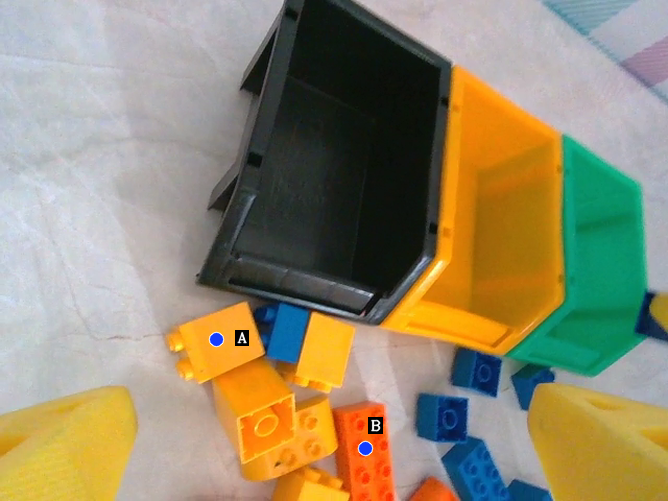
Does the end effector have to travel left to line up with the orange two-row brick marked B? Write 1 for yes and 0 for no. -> 0
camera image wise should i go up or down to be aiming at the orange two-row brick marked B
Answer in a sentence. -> To aim directly at the orange two-row brick marked B, the end effector must shift, in its own camera frame, down.
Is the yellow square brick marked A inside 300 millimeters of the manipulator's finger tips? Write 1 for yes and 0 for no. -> 1
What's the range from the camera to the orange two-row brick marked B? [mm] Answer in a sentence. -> In this image, the depth of the orange two-row brick marked B is roughly 259 millimeters.
